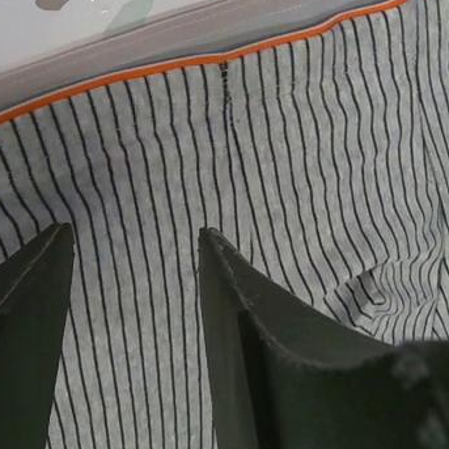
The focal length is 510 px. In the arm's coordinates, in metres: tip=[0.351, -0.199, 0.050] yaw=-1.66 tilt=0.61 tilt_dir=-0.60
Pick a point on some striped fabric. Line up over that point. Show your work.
Striped fabric: at (380, 153)
Where the gripper would land: (107, 193)
Offset right in the image ≈ 0.122 m
Offset up in the image ≈ 0.001 m
Image right, in the arm's axes = (cos(yaw), sin(yaw)) = (cos(-1.66), sin(-1.66)) = (-0.089, -0.996)
Image up, in the arm's axes = (-sin(yaw), cos(yaw)) = (0.996, -0.089)
Move = offset right × image right + offset up × image up = 0.122 × (-0.089, -0.996) + 0.001 × (0.996, -0.089) = (-0.010, -0.122) m
Goal = tip + move = (0.351, -0.199) + (-0.010, -0.122) = (0.341, -0.321) m
Distance to move = √((-0.010)² + (-0.122)²) = 0.122 m
Lined up before moving (within 0.02 m)? 0.122 ≥ 0.02, so no
